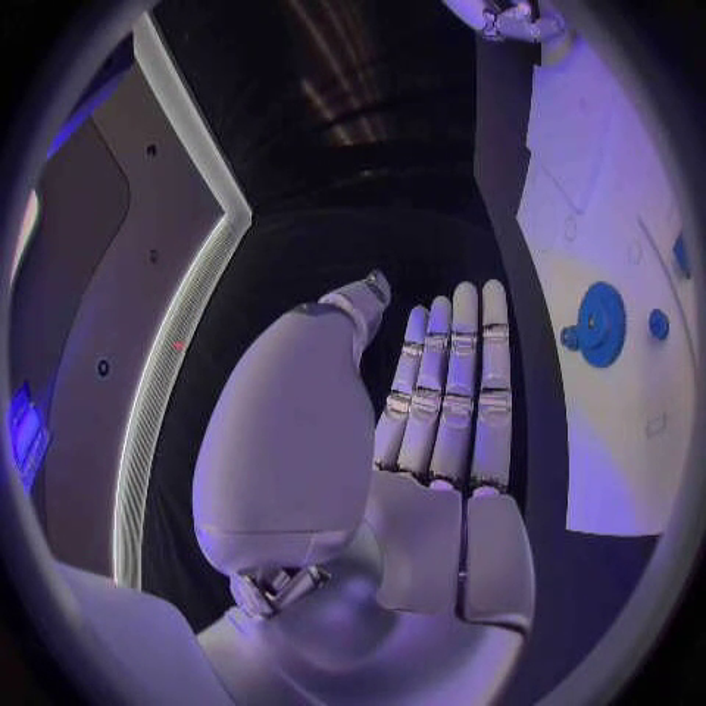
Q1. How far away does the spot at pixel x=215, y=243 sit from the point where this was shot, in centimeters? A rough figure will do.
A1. 134

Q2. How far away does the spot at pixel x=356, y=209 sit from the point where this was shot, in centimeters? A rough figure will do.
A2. 101

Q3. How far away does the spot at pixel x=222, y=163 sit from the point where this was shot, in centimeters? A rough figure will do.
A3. 118

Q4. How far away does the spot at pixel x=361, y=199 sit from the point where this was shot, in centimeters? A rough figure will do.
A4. 103

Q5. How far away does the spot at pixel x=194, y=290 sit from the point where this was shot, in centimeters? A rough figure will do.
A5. 131

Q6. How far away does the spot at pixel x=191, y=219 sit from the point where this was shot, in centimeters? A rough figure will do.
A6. 116

